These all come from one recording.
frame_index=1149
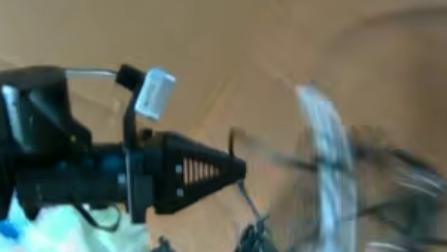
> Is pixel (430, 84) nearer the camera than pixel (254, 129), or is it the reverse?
Pixel (430, 84).
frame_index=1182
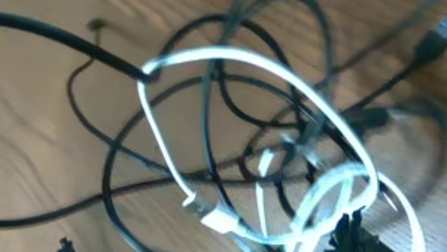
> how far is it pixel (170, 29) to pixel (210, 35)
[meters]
About 0.056 m.
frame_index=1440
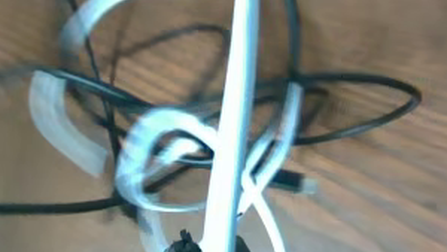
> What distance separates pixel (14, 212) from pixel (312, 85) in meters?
About 0.263 m.
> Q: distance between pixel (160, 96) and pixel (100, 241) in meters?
About 0.116 m.
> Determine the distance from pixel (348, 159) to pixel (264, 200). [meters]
About 0.059 m.
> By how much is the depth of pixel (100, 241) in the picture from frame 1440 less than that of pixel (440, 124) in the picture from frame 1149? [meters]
0.184 m.
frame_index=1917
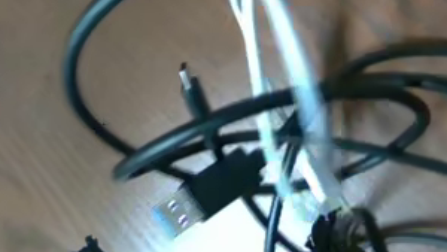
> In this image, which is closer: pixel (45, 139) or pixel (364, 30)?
Pixel (364, 30).
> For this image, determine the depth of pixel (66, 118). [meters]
About 0.291 m.
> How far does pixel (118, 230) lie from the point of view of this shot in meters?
About 0.282 m.
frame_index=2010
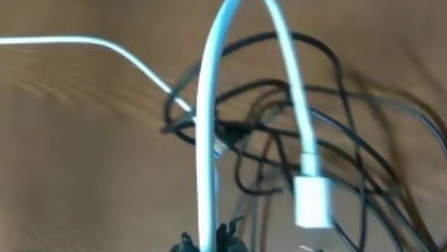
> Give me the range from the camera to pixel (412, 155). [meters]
About 0.422 m.
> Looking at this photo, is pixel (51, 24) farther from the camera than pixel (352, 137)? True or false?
True.
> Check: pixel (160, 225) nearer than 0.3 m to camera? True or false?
False.
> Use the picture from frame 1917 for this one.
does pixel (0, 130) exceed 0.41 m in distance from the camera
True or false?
False.
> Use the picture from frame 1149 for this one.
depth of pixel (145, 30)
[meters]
About 0.989 m.
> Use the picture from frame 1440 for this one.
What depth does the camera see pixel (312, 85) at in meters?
About 0.318 m.
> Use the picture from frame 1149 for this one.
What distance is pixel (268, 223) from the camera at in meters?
About 0.731 m.
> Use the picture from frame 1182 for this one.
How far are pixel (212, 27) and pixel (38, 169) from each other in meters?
About 0.321 m.
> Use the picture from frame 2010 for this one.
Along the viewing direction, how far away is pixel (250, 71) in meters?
About 0.514 m.
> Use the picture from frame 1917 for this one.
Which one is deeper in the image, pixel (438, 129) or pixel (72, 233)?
Pixel (72, 233).
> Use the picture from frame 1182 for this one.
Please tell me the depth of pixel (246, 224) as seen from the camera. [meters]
About 0.417 m.
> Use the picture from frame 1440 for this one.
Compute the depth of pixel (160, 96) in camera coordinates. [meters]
About 0.362 m.
